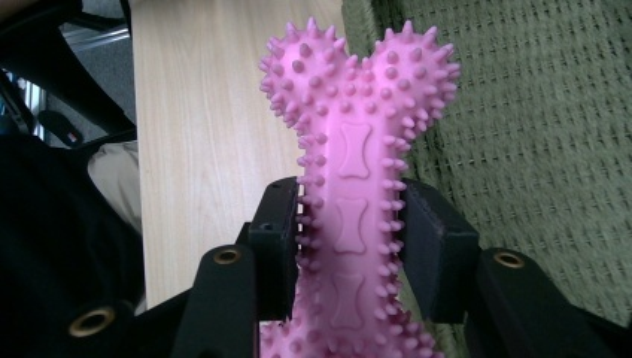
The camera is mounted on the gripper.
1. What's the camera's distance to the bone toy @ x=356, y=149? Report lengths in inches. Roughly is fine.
Roughly 3 in
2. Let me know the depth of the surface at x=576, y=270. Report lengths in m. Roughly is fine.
Roughly 0.25 m
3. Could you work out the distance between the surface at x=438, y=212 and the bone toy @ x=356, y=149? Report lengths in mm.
Roughly 23 mm
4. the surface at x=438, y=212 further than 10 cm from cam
No
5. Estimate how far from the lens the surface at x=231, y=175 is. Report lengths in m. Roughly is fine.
Roughly 0.31 m
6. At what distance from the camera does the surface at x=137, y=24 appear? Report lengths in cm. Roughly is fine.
Roughly 38 cm
